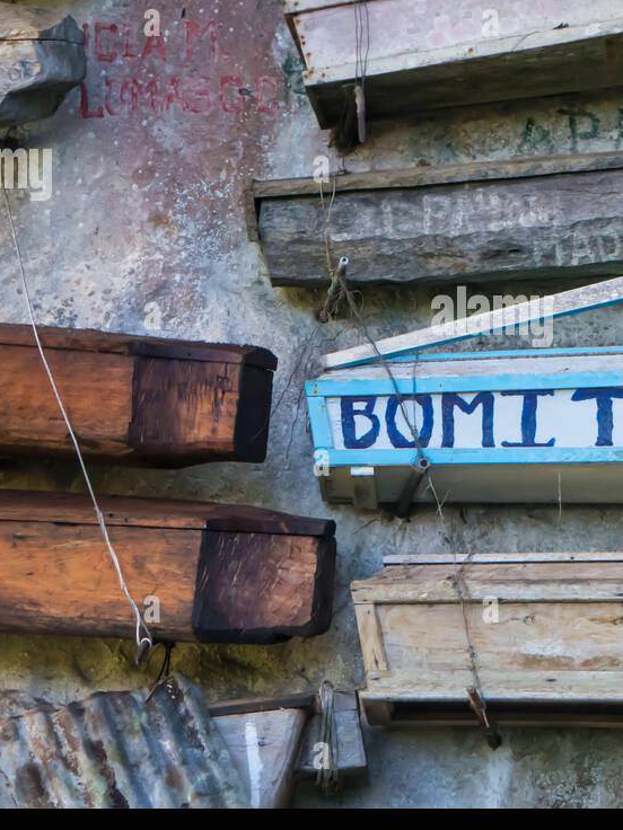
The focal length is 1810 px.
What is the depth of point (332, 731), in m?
5.81
